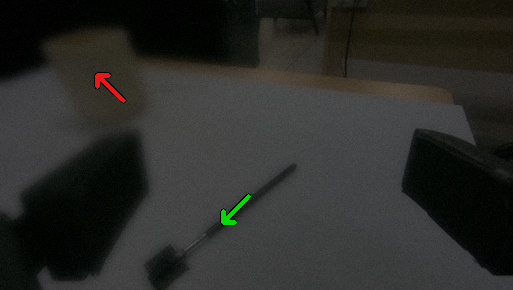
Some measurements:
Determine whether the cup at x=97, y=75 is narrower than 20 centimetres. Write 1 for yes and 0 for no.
1
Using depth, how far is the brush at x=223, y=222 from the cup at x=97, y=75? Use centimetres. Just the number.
25
